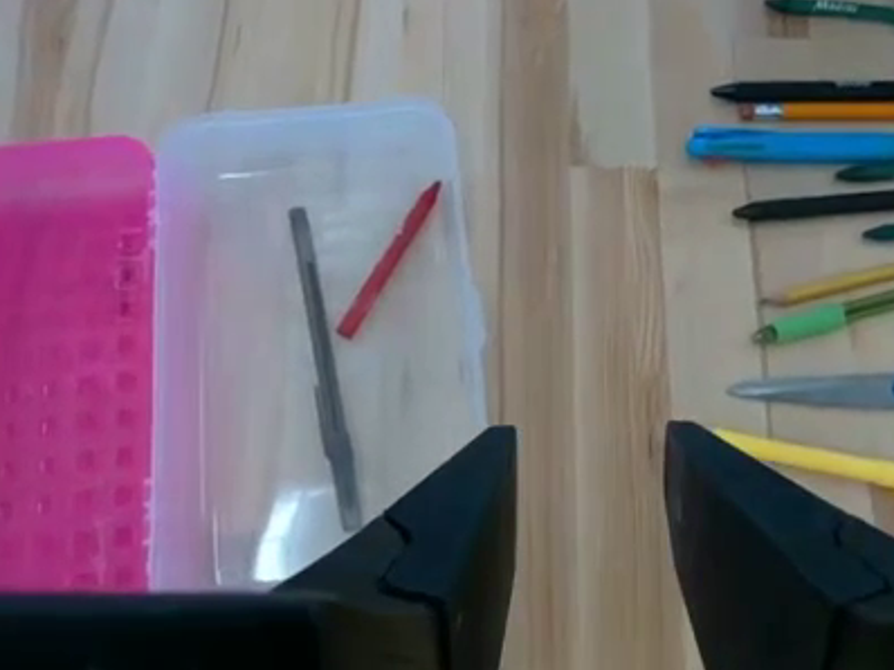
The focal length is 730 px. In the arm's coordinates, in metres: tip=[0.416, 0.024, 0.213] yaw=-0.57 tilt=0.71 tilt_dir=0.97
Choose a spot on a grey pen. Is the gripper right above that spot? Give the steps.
Grey pen: pixel (335, 439)
Going straight down, the gripper lands at: (543, 559)
Gap right in the picture ≈ -0.091 m
Gap up in the picture ≈ 0.050 m
Picture right, in the arm's axes = (cos(yaw), sin(yaw)) = (cos(-0.57), sin(-0.57)) = (0.842, -0.540)
Picture up, in the arm's axes = (-sin(yaw), cos(yaw)) = (0.540, 0.842)
Move = gap right · picture right + gap up · picture up = -0.091 · (0.842, -0.540) + 0.050 · (0.540, 0.842) = (-0.050, 0.091) m
New position = tip + move = (0.416, 0.024) + (-0.050, 0.091) = (0.366, 0.115) m
Distance to move = √((-0.050)² + 0.091²) = 0.104 m
Lined up (within 0.02 m)? 0.104 ≥ 0.02, so no
